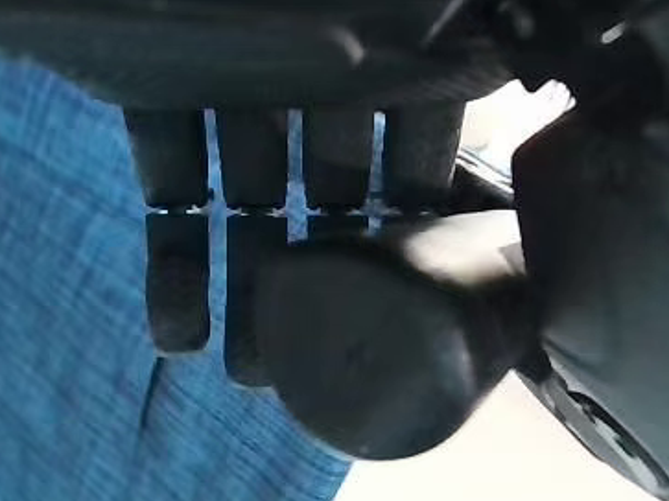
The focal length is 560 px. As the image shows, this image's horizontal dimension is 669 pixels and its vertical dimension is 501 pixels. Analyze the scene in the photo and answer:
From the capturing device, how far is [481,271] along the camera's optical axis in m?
0.09

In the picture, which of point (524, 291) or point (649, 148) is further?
point (524, 291)

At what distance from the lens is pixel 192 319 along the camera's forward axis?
0.438 ft

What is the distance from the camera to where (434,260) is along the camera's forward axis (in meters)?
0.09

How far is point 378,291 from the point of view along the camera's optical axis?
0.09 meters

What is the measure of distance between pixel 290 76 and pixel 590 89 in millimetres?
34

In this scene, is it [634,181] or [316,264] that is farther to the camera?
[316,264]

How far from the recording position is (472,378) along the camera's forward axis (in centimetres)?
8.4

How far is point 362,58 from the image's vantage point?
66 mm

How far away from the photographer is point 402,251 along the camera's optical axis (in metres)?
0.09

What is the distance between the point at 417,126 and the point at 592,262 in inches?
2.31

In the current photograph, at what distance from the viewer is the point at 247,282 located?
129 mm

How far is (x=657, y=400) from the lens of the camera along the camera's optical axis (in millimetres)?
65

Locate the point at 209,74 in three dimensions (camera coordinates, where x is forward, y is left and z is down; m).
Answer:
(0.069, 0.015, -0.021)

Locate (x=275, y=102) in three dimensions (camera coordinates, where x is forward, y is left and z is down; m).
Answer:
(0.082, 0.009, -0.021)

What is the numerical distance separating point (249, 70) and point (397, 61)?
1.7 centimetres

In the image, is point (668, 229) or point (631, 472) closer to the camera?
point (668, 229)

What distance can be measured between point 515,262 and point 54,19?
69 mm

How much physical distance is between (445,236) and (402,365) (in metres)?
0.02

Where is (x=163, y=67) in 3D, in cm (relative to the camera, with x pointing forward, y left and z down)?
(6.6, 2.0, -2.1)

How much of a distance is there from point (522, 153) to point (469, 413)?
4.0cm
